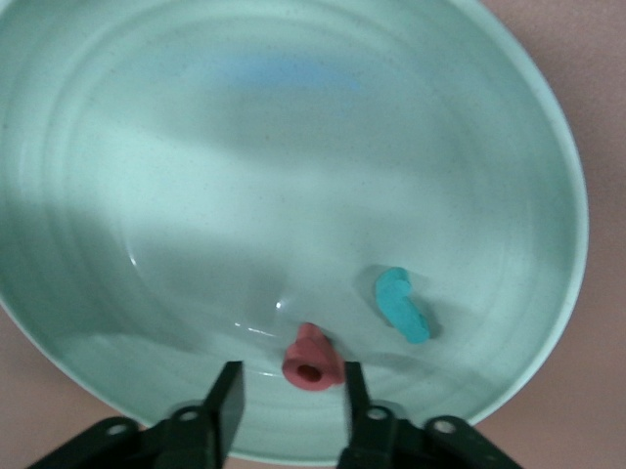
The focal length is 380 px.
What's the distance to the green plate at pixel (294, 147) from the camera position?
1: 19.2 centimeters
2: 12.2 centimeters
2
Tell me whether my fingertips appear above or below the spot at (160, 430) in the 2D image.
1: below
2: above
2
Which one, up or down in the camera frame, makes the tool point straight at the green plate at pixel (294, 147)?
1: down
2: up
2
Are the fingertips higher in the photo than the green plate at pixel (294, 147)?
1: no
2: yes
1
